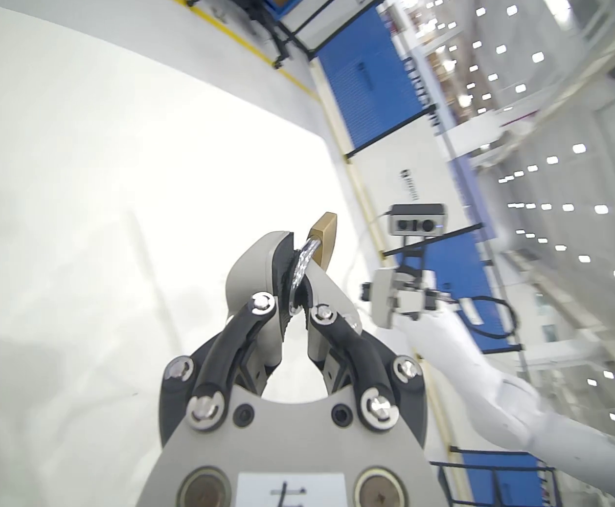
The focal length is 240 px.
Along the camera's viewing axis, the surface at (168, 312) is 0.23 m out.
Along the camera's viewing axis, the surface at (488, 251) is 2.59 m out.
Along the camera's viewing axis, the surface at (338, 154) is 2.98 m out.
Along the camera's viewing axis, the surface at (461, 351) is 0.38 m out.
